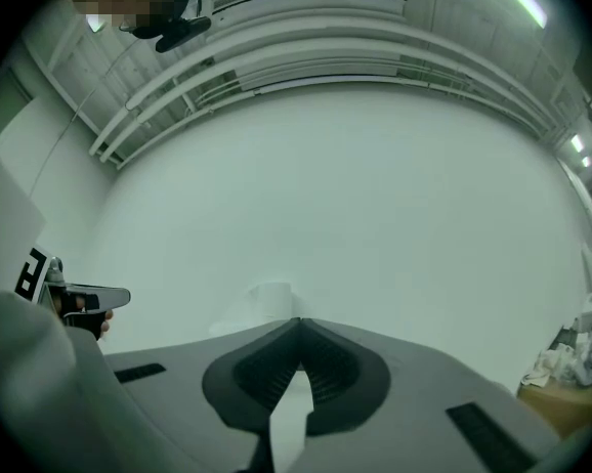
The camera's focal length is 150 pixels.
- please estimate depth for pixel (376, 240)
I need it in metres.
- 0.410 meters
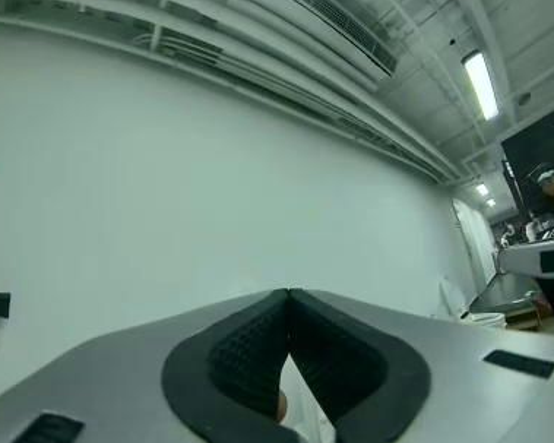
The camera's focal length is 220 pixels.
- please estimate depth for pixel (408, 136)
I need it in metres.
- 2.309 meters
